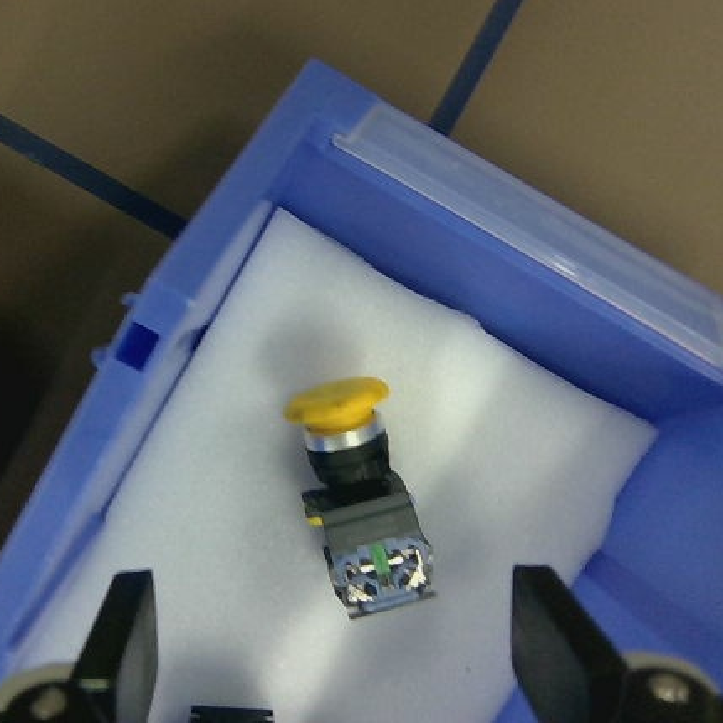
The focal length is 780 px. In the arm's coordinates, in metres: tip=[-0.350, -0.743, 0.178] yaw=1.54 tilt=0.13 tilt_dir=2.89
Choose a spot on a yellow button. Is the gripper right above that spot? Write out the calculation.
Yellow button: pixel (334, 408)
Going straight down, the gripper lands at: (294, 478)
Gap right in the image ≈ 0.013 m
Gap up in the image ≈ 0.030 m
Image right, in the arm's axes = (cos(yaw), sin(yaw)) = (cos(1.54), sin(1.54)) = (0.031, 1.000)
Image up, in the arm's axes = (-sin(yaw), cos(yaw)) = (-1.000, 0.031)
Move = gap right × image right + gap up × image up = 0.013 × (0.031, 1.000) + 0.030 × (-1.000, 0.031) = (-0.030, 0.014) m
Goal = tip + move = (-0.350, -0.743) + (-0.030, 0.014) = (-0.380, -0.729) m
Length of the move = √((-0.030)² + 0.014²) = 0.033 m
Lined up (within 0.02 m)? 0.033 ≥ 0.02, so no
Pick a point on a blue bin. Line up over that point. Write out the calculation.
Blue bin: pixel (696, 572)
Going straight down, the gripper lands at: (294, 478)
Gap right in the image ≈ 0.134 m
Gap up in the image ≈ -0.026 m
Image right, in the arm's axes = (cos(yaw), sin(yaw)) = (cos(1.54), sin(1.54)) = (0.031, 1.000)
Image up, in the arm's axes = (-sin(yaw), cos(yaw)) = (-1.000, 0.031)
Move = gap right × image right + gap up × image up = 0.134 × (0.031, 1.000) + (-0.026) × (-1.000, 0.031) = (0.030, 0.133) m
Goal = tip + move = (-0.350, -0.743) + (0.030, 0.133) = (-0.320, -0.610) m
Length of the move = √(0.030² + 0.133²) = 0.136 m
Already lined up (within 0.02 m)? 0.136 ≥ 0.02, so no
